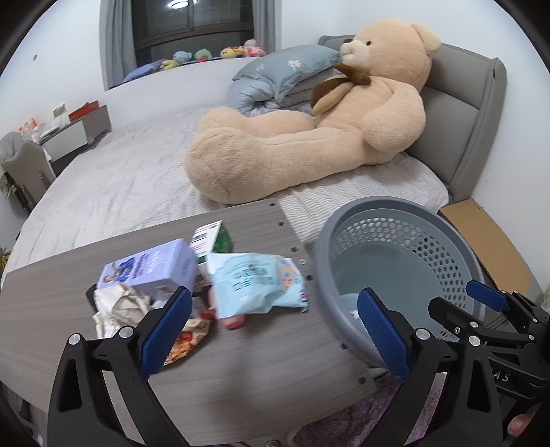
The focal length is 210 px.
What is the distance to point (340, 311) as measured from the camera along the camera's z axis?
7.16 inches

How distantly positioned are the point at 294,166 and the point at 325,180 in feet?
0.45

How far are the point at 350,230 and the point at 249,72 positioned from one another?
120.3cm

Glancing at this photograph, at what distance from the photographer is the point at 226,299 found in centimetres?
15.9

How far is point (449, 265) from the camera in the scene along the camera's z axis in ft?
0.86

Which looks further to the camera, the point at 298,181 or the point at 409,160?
the point at 409,160

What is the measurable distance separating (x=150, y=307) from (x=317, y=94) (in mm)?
799

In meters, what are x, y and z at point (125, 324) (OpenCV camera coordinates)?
(-0.131, 0.082, 0.137)

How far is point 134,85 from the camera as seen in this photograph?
1061 millimetres

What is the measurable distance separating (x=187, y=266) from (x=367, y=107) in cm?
69.5

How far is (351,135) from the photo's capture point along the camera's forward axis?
1.822 ft

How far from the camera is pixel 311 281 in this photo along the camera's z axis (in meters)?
0.24

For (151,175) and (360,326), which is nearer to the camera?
(360,326)

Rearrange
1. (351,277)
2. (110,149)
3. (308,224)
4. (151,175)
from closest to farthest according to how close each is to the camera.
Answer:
(351,277)
(308,224)
(151,175)
(110,149)

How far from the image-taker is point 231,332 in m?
0.19

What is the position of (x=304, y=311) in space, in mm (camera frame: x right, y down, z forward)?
(31, 86, 210)

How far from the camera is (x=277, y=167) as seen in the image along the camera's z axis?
18.38 inches
